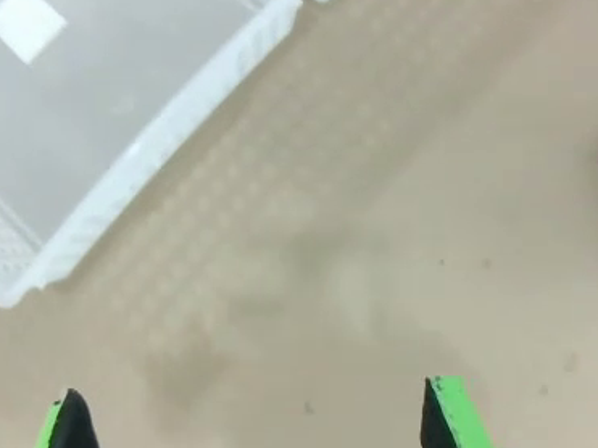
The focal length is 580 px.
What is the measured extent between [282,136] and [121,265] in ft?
0.370

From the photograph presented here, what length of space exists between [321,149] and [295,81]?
0.135ft

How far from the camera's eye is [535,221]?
12.41 inches

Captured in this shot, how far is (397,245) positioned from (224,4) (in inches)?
6.67

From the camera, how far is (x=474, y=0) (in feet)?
1.071

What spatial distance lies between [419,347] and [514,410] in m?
0.069

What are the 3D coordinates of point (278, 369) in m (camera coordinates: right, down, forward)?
(-0.011, 0.078, 0.307)

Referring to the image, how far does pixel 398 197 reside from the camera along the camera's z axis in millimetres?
315

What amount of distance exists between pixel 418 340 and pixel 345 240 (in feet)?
0.221

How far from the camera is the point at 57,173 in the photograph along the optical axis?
0.313 meters

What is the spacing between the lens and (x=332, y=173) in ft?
1.037

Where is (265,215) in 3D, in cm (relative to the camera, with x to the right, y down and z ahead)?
(-1.8, -0.5, 31.4)

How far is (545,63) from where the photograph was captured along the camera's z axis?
32.4 cm

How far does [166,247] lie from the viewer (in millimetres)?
312

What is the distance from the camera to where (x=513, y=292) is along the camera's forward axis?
312mm

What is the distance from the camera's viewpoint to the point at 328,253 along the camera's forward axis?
1.025 ft

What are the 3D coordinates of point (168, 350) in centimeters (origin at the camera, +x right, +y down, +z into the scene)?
(-7.1, 6.8, 30.7)

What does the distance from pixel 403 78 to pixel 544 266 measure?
5.26 inches
